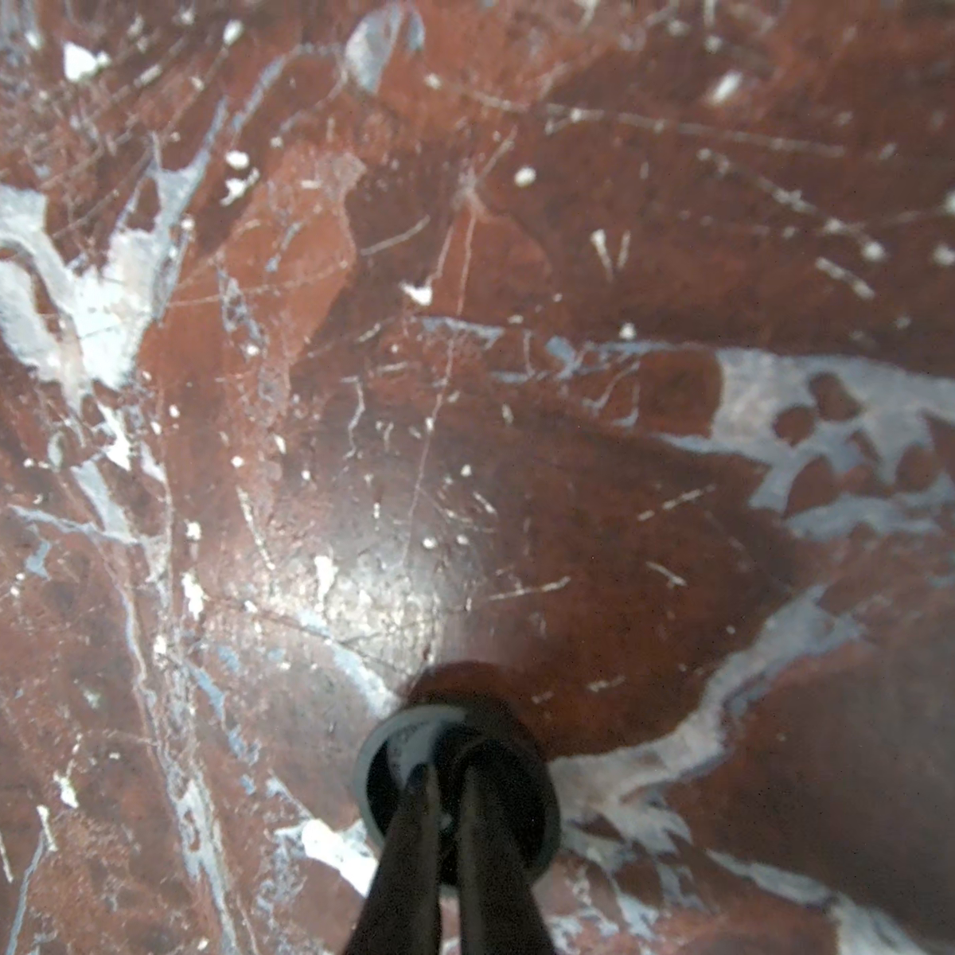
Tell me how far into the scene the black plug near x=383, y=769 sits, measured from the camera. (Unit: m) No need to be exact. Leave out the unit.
0.10

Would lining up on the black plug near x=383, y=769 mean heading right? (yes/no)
no

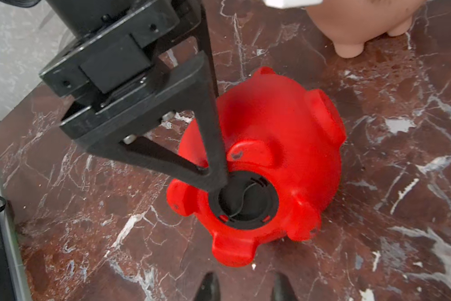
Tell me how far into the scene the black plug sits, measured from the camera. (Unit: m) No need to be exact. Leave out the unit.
0.19

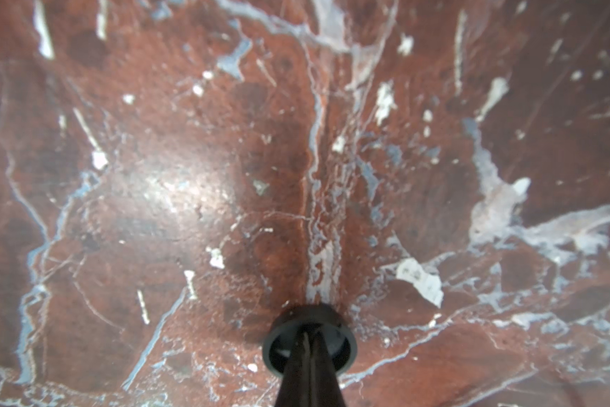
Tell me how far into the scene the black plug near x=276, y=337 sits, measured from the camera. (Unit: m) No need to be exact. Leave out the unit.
0.09

